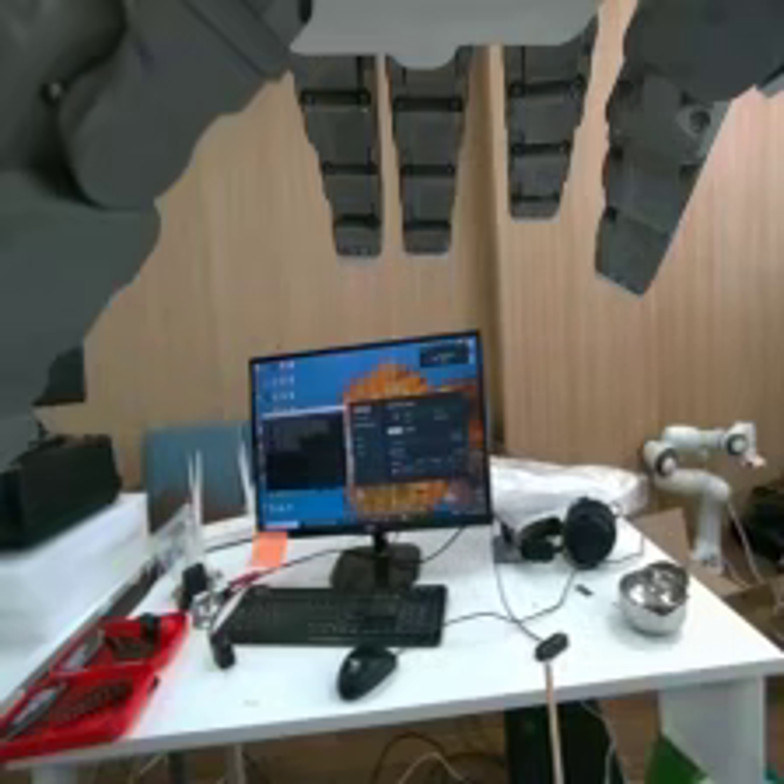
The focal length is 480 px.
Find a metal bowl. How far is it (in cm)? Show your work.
Location: (656, 600)
Endpoints: (621, 598), (687, 598)
Size in the image = 687 - 621 = 66 px
Real size ~ 11.0 cm
Distance = focal length * real size / size in the image = 480 * 11.0 / 66 = 80.0 cm
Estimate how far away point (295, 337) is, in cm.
284.2
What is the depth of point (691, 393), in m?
2.769
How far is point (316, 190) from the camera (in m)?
2.800
